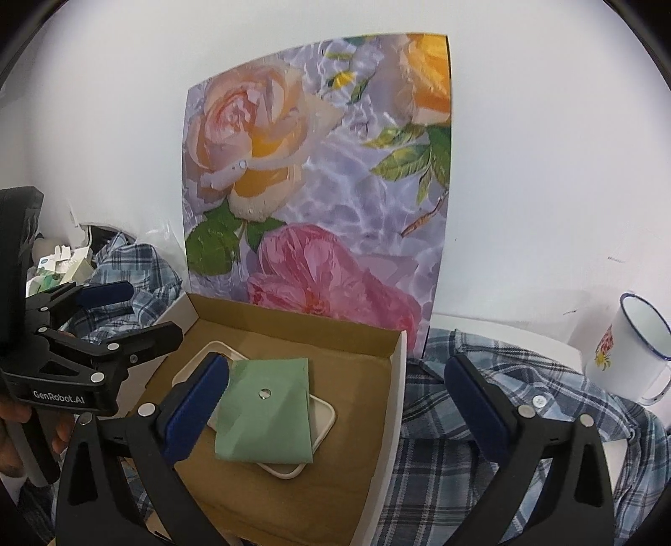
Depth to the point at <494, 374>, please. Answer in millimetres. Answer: 173 mm.
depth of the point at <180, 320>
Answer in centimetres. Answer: 24.9 cm.
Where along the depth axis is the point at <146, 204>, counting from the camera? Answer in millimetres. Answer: 362 mm.
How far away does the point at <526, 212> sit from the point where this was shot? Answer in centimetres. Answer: 19.8 cm.
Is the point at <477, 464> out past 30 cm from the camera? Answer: No.
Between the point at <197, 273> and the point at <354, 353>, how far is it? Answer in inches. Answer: 8.5 in.
